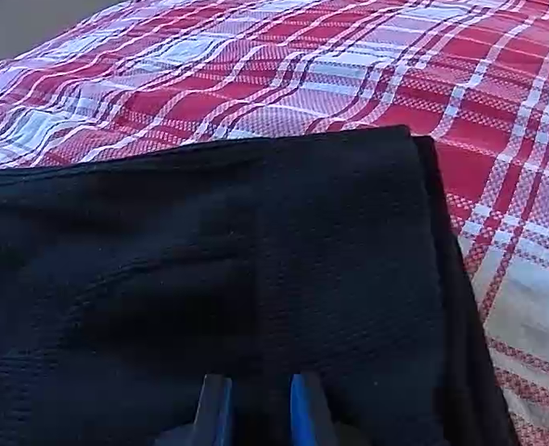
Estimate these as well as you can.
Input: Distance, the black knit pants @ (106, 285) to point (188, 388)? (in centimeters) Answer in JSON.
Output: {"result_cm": 4.5}
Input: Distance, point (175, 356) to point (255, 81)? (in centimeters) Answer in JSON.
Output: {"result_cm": 24.8}
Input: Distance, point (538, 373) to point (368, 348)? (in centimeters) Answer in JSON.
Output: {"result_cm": 6.9}
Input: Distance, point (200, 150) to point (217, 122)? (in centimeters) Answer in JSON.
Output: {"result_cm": 11.9}
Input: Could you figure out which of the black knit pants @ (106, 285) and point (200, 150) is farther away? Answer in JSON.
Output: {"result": "point (200, 150)"}
